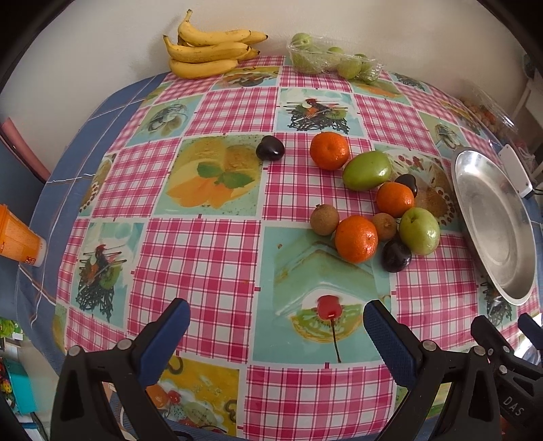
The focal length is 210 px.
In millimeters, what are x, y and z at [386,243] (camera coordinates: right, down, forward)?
(99, 4, 167)

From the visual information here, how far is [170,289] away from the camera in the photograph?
0.168 metres

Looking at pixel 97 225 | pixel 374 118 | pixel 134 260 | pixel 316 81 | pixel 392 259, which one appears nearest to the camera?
pixel 392 259

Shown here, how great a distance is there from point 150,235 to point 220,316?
11.4 cm

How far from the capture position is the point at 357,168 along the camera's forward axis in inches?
6.92

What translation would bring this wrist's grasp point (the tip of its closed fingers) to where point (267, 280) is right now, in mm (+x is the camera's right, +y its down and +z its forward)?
(-6, -1, 40)

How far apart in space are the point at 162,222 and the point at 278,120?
19.3cm

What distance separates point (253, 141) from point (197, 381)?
0.259 m

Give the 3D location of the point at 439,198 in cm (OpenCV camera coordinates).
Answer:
(20.3, -5.0, 19.5)

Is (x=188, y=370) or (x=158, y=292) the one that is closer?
(x=188, y=370)

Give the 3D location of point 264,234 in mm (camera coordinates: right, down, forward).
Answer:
(-9, -4, 186)

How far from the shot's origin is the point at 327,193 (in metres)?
0.200

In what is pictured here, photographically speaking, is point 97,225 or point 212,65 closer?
point 97,225

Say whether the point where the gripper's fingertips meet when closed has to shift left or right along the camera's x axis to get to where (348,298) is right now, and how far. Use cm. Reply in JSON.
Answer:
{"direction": "right", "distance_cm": 6.1}

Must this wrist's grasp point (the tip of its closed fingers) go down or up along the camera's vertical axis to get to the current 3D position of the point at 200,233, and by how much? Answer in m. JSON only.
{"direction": "up", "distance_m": 0.040}

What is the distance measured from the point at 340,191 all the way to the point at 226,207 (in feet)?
0.379

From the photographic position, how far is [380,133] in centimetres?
23.6

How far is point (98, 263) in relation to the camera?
0.180 meters

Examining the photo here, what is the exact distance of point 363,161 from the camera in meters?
0.175

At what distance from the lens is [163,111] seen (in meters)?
0.281

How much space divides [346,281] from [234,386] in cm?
12.8

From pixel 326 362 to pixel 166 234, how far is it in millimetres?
188

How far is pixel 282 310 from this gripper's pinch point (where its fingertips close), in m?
0.037

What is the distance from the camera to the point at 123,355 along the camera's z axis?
5.4 cm

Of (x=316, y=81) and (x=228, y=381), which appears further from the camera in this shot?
(x=316, y=81)

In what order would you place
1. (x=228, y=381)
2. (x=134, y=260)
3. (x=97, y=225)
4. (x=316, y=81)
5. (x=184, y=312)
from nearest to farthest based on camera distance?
(x=184, y=312)
(x=228, y=381)
(x=134, y=260)
(x=97, y=225)
(x=316, y=81)

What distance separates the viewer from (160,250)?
184 millimetres
